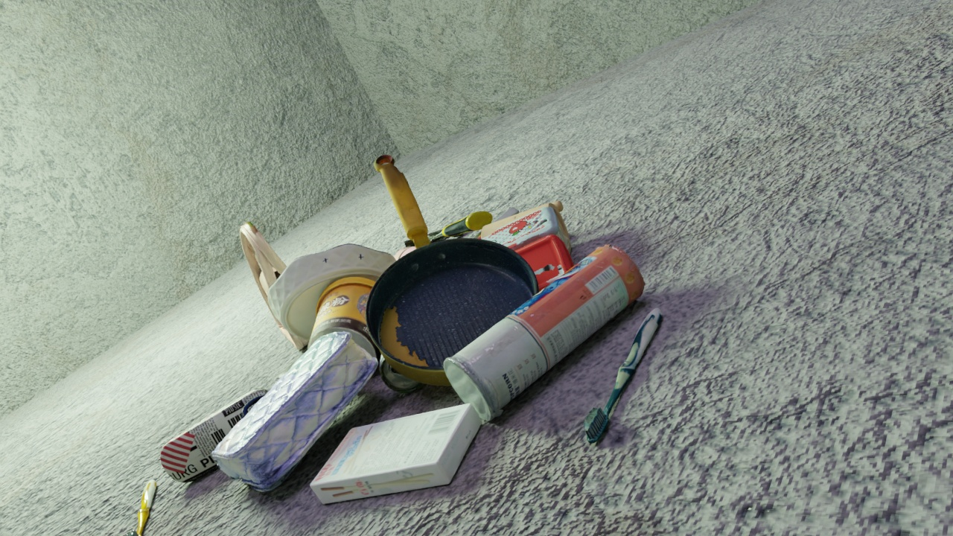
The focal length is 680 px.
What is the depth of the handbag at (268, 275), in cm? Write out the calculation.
Edge pixels: (249, 222), (301, 350)
Physical size ≈ 24.7 cm
Size in the image = √((301 - 249)² + (350 - 222)²) = 138 px
Depth = focal length × physical size / size in the image = 680 × 24.7 / 138 = 121.7 cm
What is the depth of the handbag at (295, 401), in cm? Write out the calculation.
Edge pixels: (354, 341), (233, 478)
Physical size ≈ 20.9 cm
Size in the image = √((354 - 233)² + (478 - 341)²) = 183 px
Depth = focal length × physical size / size in the image = 680 × 20.9 / 183 = 77.7 cm
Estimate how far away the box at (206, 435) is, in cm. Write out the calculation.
Edge pixels: (159, 459), (266, 391)
Physical size ≈ 16.5 cm
Size in the image = √((266 - 159)² + (459 - 391)²) = 127 px
Depth = focal length × physical size / size in the image = 680 × 16.5 / 127 = 88.3 cm
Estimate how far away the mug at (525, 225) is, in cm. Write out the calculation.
Edge pixels: (479, 237), (562, 218)
Physical size ≈ 12.2 cm
Size in the image = √((562 - 479)² + (237 - 218)²) = 85 px
Depth = focal length × physical size / size in the image = 680 × 12.2 / 85 = 97.6 cm
